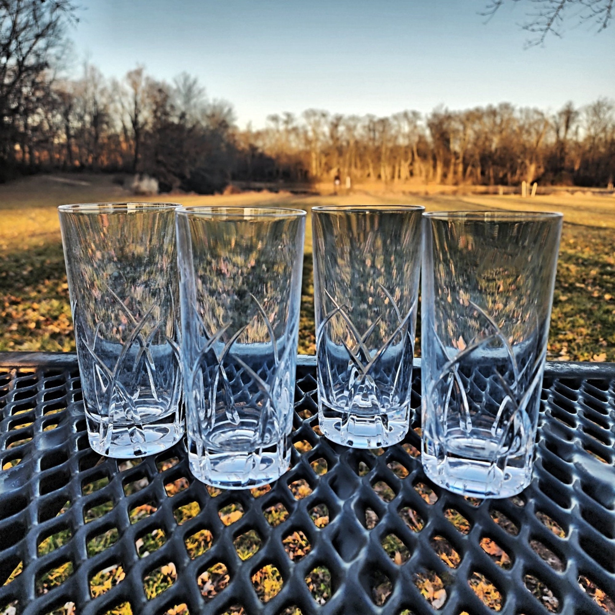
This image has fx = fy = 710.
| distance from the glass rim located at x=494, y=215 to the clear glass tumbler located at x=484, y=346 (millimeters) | 68 |
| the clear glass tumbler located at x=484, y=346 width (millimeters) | 66 |
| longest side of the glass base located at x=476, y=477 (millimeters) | 56 |
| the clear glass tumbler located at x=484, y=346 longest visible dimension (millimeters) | 149 |
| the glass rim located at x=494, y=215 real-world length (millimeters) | 72 |
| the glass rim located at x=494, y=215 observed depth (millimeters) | 364 |
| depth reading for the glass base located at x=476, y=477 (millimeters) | 370 |
